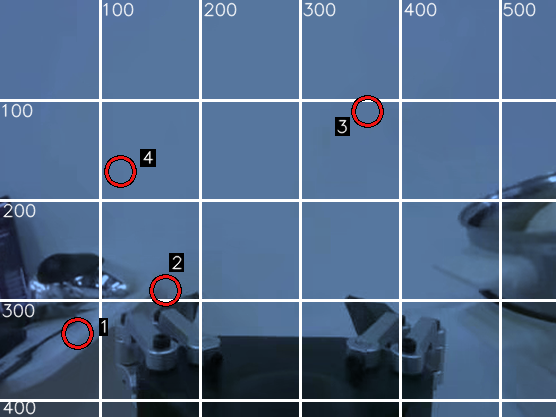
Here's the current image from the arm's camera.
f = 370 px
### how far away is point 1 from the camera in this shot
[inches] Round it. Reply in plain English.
It's about 21 inches away.

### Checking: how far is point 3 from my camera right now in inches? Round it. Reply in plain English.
I'd say 27 inches.

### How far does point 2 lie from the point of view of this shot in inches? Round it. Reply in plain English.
Approximately 30 inches.

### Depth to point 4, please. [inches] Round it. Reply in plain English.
Depth: 29 inches.

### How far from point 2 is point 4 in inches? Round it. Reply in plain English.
roughly 10 inches

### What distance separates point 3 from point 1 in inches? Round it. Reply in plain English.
Estimated: 24 inches.

